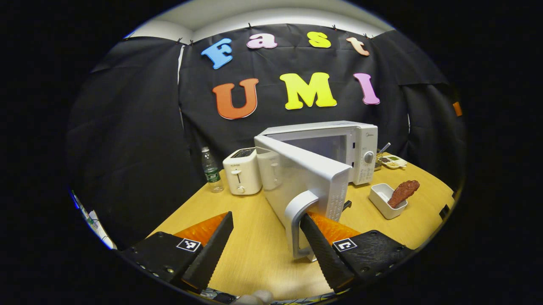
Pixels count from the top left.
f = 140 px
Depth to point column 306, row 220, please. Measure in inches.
Approx. 4.7 inches

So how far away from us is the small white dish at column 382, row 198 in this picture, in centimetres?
Approx. 26.3 centimetres

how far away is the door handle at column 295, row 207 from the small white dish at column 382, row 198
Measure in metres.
Approx. 0.321 metres

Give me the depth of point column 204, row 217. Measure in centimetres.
Approx. 36.3 centimetres

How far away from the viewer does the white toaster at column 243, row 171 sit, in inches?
Approx. 18.1 inches

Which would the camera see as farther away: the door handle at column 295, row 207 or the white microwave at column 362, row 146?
The white microwave

